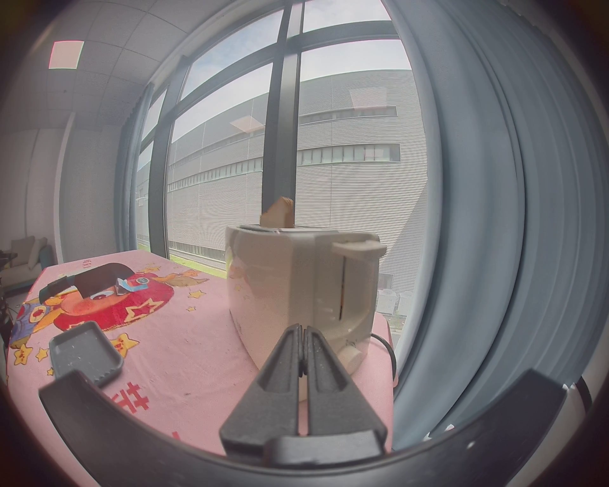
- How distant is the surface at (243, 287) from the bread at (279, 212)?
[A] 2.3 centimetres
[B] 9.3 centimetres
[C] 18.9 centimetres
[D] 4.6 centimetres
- [B] 9.3 centimetres
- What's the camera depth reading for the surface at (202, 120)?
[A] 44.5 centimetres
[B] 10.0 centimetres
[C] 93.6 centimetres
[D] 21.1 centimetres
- [C] 93.6 centimetres
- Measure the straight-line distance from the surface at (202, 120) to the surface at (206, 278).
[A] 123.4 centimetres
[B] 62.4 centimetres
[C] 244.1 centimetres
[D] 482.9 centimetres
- [A] 123.4 centimetres
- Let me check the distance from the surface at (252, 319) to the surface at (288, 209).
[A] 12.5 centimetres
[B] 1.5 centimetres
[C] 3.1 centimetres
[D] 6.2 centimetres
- [A] 12.5 centimetres
